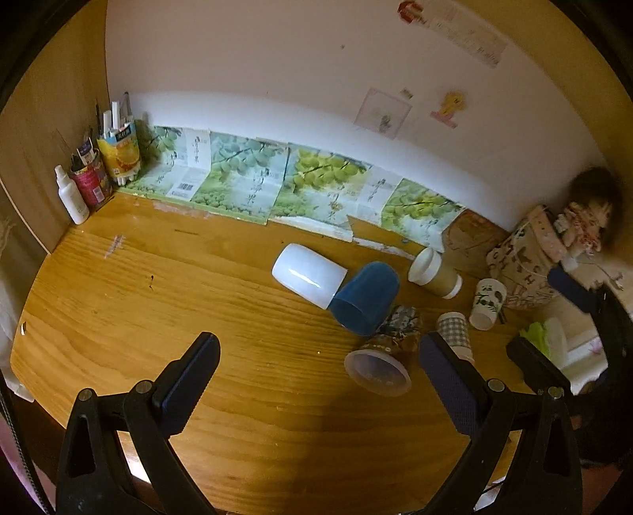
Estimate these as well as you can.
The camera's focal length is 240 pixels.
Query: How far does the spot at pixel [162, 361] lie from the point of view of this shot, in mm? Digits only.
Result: 251
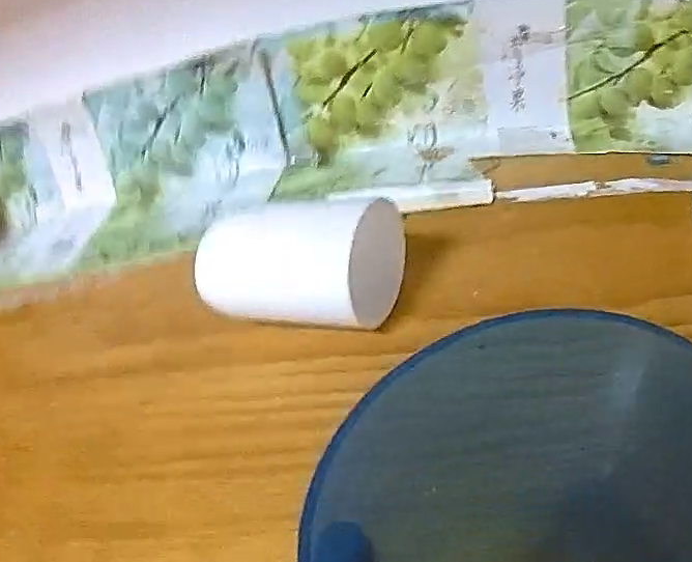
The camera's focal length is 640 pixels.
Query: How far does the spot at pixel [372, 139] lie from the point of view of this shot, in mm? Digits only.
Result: 461
